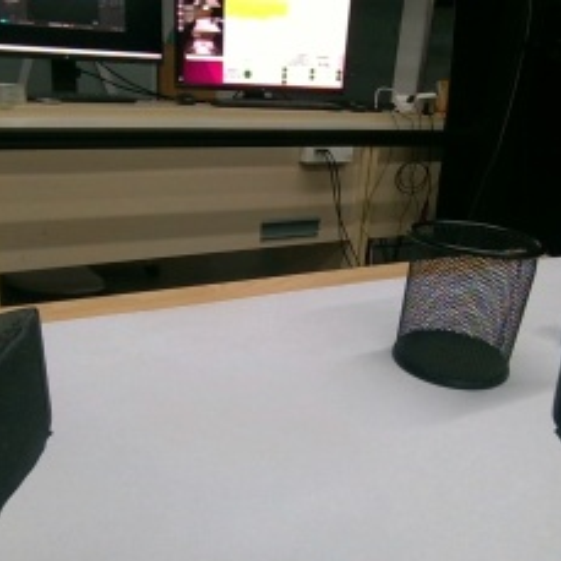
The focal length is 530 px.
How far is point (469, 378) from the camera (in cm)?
35.7
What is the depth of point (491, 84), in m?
1.445
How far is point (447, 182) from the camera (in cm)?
158.9
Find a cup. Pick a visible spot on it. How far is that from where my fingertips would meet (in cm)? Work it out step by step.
Where the fingertips would meet: pixel (292, 324), depth ≈ 11.2 cm
Cup: pixel (471, 260), depth ≈ 32.8 cm
Forward = object depth - fingertip depth = 32.8 - 11.2 = 21.6 cm
Right of the fingertips ≈ 13.2 cm
Down from the fingertips ≈ -2.6 cm
Straight-line distance = √(forward² + right² + down²) = √(21.6² + 13.2² + (-2.6)²) = 25.4 cm
